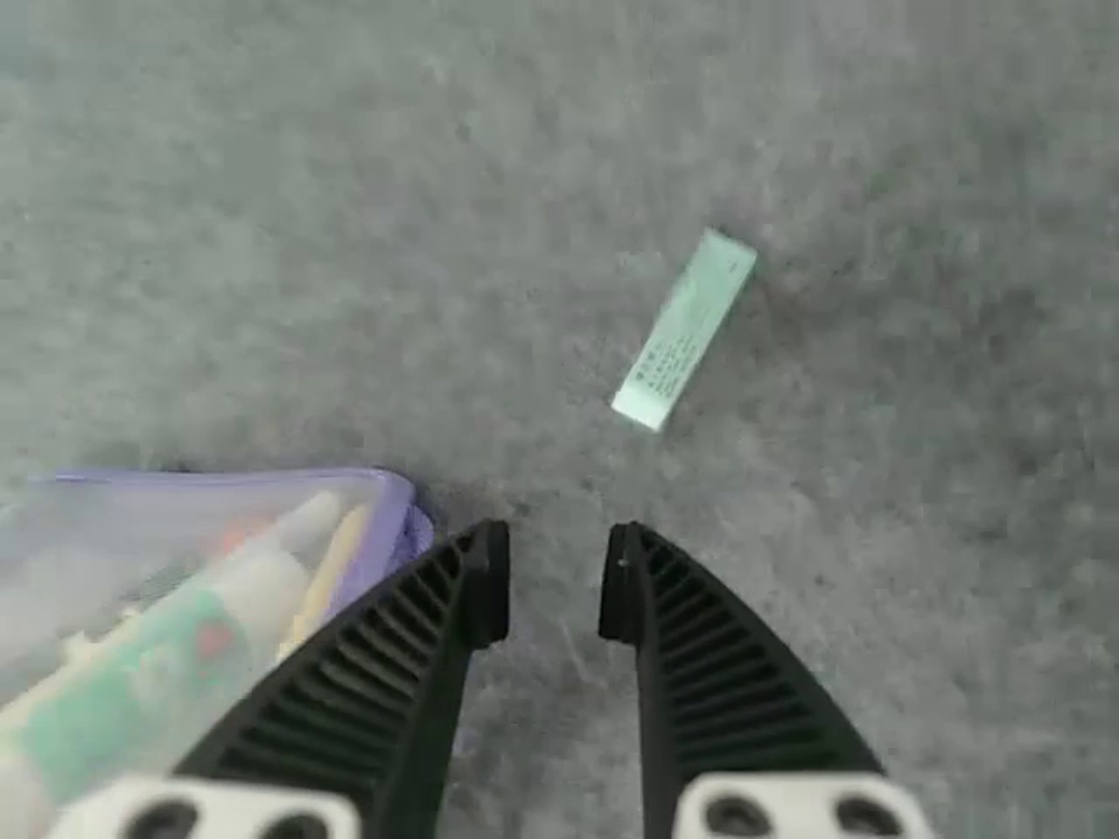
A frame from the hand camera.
What's the pale green slip's width? In centimetres, please. Round it.

2 cm

What's the physical length of the pale green slip? In centimetres, please. Round it.

7 cm

Work out how far the pale green slip is from the camera's viewpoint. In centimetres, please. Round it.

26 cm

